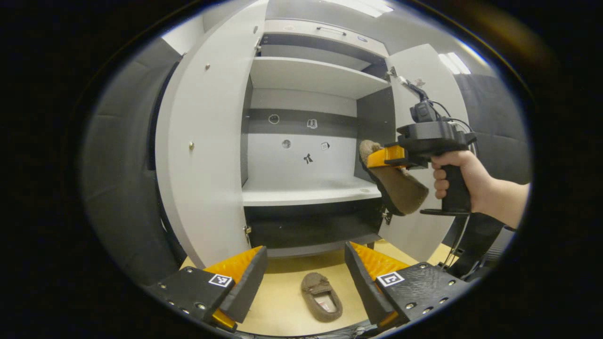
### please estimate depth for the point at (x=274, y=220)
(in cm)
approximately 57.9 cm

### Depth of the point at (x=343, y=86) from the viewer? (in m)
approximately 0.499 m

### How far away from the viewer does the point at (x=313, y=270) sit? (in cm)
approximately 41.4 cm

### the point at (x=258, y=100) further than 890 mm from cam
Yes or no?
no

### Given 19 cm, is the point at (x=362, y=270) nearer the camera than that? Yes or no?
yes

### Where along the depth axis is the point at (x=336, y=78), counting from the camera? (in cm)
approximately 44.2 cm

